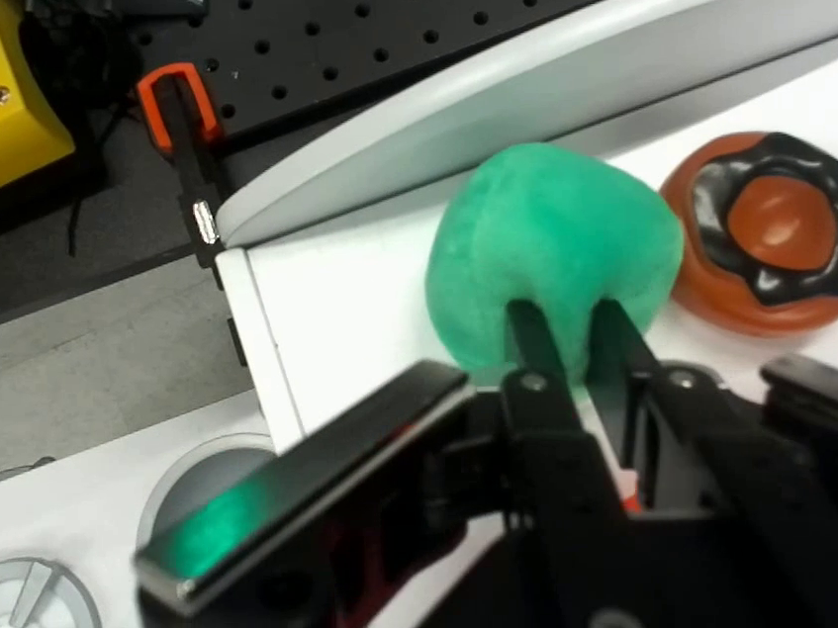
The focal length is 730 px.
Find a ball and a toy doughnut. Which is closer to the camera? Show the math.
Ball: at (544, 225), depth ≈ 16.8 cm
Toy doughnut: at (782, 222), depth ≈ 19.6 cm
Comparison: 16.8 < 19.6
Answer: ball
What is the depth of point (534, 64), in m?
0.180
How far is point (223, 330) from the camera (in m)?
1.064
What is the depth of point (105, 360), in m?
1.060
